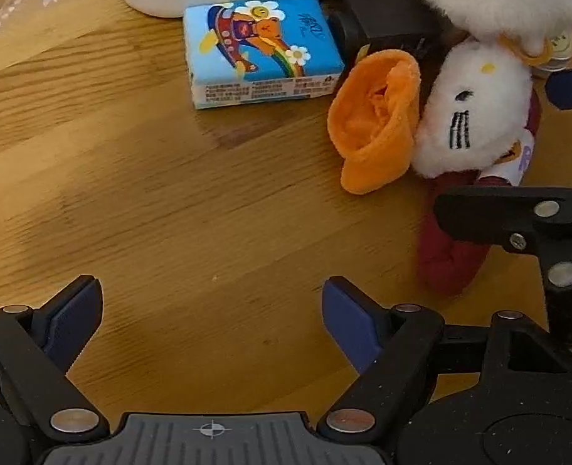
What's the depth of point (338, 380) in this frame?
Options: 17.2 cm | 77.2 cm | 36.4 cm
17.2 cm

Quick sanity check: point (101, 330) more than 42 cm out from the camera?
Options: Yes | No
No

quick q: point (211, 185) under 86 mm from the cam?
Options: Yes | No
No

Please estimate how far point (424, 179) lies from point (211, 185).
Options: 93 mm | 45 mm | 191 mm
93 mm

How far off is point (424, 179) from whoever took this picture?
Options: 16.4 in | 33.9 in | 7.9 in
7.9 in

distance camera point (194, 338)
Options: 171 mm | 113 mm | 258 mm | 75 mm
171 mm

